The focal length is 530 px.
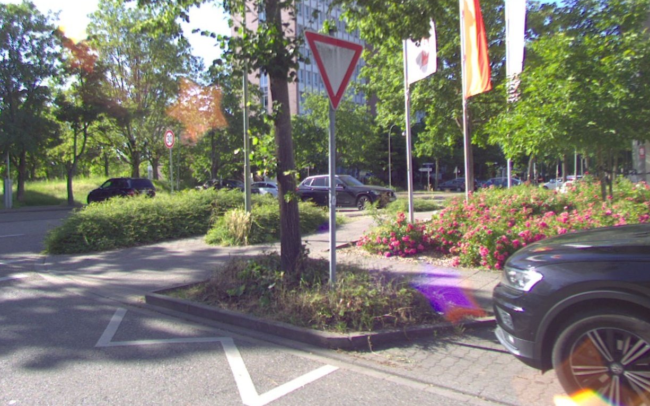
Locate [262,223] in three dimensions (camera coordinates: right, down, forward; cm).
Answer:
(-133, 43, 1112)

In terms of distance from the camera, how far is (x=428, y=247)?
9.30 meters

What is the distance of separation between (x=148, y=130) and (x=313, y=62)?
28843mm

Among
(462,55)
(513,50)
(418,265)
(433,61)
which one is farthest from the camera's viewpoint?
(513,50)

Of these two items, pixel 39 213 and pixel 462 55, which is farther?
pixel 39 213

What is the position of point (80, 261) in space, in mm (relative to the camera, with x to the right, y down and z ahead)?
(-4517, 1064, 9335)

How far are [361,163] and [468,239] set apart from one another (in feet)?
194

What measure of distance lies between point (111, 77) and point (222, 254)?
106 ft

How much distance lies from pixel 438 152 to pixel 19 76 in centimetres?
4655

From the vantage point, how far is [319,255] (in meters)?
9.09

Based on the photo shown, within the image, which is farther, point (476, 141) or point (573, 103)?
point (476, 141)

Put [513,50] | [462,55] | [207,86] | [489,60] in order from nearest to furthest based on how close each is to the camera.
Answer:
[489,60], [462,55], [513,50], [207,86]

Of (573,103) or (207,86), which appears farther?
(207,86)

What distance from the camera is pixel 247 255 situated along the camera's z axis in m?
9.34

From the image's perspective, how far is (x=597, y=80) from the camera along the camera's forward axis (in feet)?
34.5

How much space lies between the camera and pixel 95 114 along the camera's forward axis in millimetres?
26750

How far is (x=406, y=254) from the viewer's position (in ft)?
29.6

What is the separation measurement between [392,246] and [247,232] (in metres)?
3.15

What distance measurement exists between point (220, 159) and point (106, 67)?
39.5ft

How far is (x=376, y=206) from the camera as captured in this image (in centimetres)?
980

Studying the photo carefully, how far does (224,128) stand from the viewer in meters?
37.0

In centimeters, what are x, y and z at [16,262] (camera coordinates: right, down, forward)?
(-586, 112, 943)

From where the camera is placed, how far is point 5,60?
30310 mm
